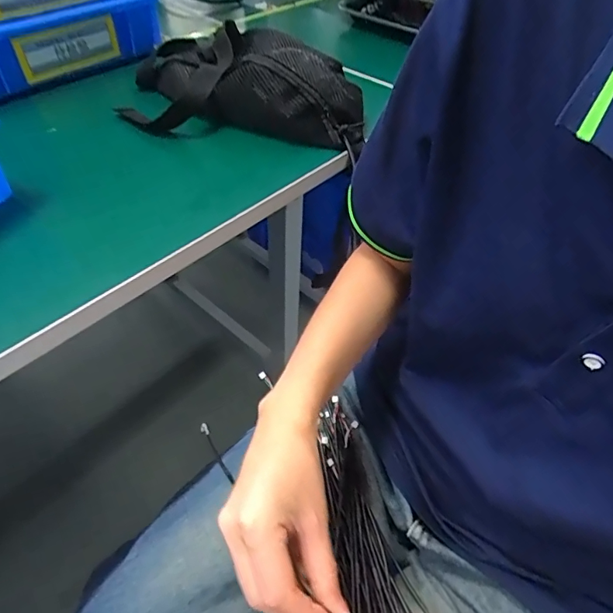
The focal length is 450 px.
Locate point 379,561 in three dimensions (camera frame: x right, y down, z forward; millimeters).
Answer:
(65, 227, 400)

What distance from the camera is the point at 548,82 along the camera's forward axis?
0.742 ft

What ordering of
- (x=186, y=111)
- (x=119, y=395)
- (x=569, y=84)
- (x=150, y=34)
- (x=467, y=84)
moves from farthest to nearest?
(x=119, y=395) → (x=150, y=34) → (x=186, y=111) → (x=467, y=84) → (x=569, y=84)

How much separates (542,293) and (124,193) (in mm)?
467

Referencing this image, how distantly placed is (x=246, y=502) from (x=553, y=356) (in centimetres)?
20.2

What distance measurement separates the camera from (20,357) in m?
0.309

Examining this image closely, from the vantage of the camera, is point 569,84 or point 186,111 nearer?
point 569,84

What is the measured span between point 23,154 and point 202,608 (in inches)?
18.85

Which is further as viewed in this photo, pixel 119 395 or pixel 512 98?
pixel 119 395

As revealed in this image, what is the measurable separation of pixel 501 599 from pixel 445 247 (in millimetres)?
290

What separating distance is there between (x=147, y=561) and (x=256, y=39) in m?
0.550

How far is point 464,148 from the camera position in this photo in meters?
0.260

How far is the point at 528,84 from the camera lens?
232 millimetres

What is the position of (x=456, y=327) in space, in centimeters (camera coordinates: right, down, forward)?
(10.8, 1.5, 32.3)

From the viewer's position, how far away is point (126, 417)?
1.025 metres

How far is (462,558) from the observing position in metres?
0.366

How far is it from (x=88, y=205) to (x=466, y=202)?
0.439 m

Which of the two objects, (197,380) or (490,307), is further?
(197,380)

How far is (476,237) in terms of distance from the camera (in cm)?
27.8

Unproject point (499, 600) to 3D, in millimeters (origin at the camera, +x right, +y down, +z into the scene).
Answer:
(155, 237, 361)

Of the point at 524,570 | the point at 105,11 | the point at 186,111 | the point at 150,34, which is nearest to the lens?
the point at 524,570

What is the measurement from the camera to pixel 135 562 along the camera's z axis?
1.427 feet

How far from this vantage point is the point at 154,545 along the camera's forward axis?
44.1 centimetres
